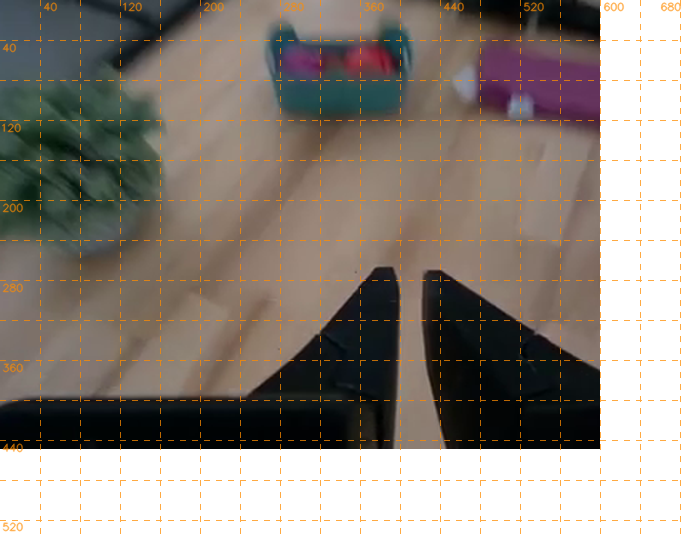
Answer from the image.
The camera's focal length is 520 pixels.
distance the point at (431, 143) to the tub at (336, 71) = 12.5 centimetres
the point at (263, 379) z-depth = 38.9 centimetres
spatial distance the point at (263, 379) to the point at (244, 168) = 21.5 centimetres
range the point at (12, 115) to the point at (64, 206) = 7.1 centimetres
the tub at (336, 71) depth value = 54.2 centimetres
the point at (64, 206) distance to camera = 38.0 centimetres
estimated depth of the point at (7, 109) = 38.1 centimetres
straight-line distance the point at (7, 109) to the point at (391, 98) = 34.2 centimetres
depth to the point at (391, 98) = 53.8 centimetres
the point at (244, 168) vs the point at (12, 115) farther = The point at (244, 168)
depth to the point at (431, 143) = 52.9 centimetres
